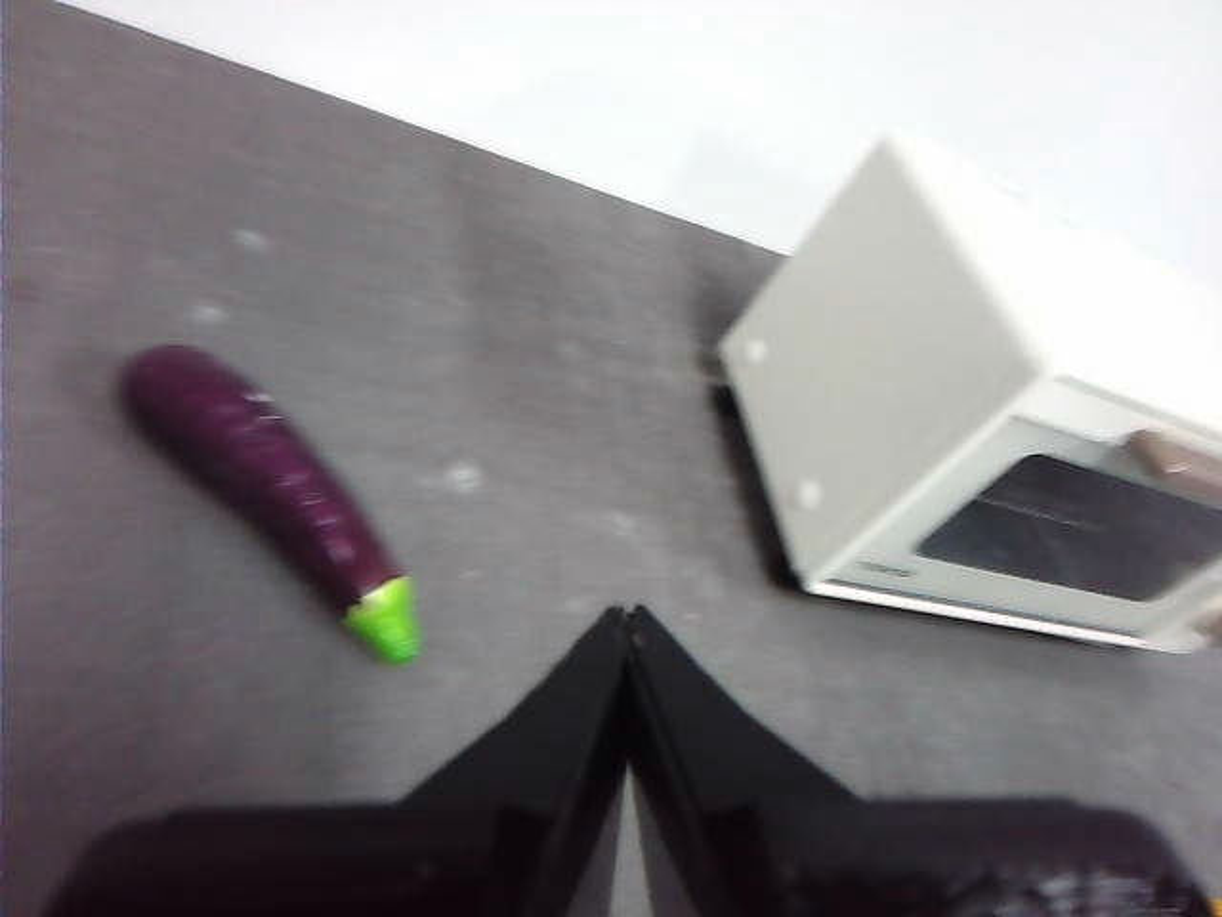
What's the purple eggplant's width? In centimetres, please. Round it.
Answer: 4 centimeters.
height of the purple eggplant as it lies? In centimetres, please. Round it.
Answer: 4 centimeters.
